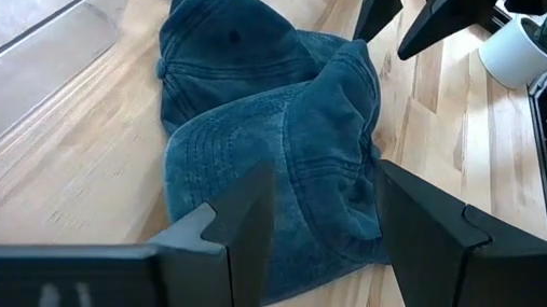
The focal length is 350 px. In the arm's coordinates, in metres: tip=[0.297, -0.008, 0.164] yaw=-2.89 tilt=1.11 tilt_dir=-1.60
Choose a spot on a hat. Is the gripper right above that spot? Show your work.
Hat: pixel (277, 136)
Spot straight below the gripper: (198, 287)
Offset right in the picture ≈ 0.019 m
Offset up in the picture ≈ 0.080 m
Picture right, in the arm's axes = (cos(yaw), sin(yaw)) = (cos(-2.89), sin(-2.89)) = (-0.969, -0.249)
Picture up, in the arm's axes = (-sin(yaw), cos(yaw)) = (0.249, -0.969)
Move = offset right × picture right + offset up × picture up = 0.019 × (-0.969, -0.249) + 0.080 × (0.249, -0.969) = (0.002, -0.082) m
Goal = tip + move = (0.297, -0.008) + (0.002, -0.082) = (0.299, -0.090) m
Distance to move = √(0.002² + (-0.082)²) = 0.082 m
Lined up (within 0.02 m)? 0.082 ≥ 0.02, so no
